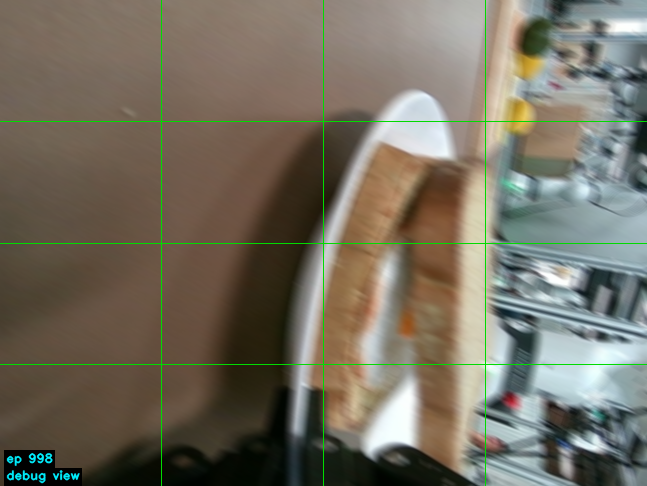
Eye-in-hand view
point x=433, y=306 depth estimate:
6.7 inches
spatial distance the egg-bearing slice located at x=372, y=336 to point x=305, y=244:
1.9 inches
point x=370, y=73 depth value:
8.4 inches
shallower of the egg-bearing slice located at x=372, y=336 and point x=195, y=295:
point x=195, y=295
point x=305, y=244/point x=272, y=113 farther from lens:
point x=305, y=244
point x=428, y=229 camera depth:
6.5 inches
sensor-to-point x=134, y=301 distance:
4.1 inches
